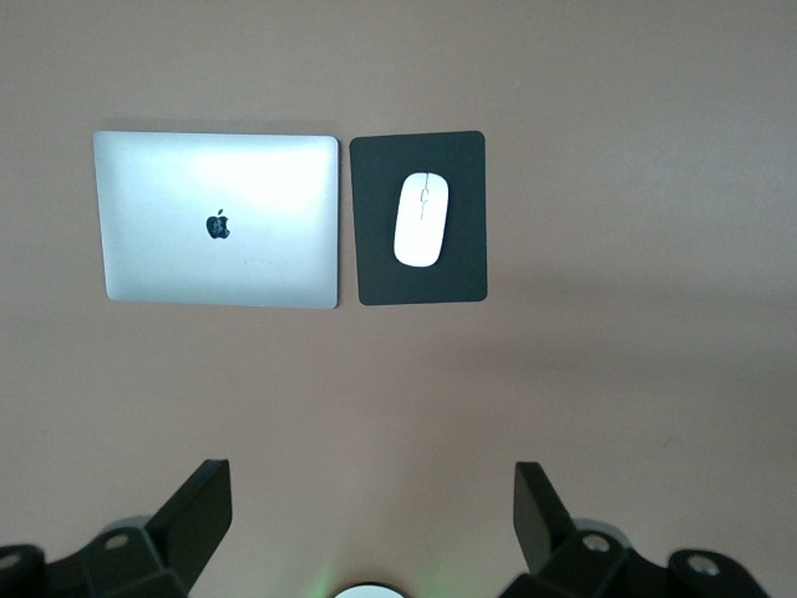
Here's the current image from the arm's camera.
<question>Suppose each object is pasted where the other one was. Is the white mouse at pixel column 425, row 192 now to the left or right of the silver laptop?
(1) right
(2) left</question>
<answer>2</answer>
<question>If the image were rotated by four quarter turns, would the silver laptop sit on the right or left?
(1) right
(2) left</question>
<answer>2</answer>
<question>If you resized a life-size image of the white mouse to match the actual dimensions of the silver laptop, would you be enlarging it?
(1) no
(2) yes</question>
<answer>2</answer>
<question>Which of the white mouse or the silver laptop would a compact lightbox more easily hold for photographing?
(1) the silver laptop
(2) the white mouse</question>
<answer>2</answer>
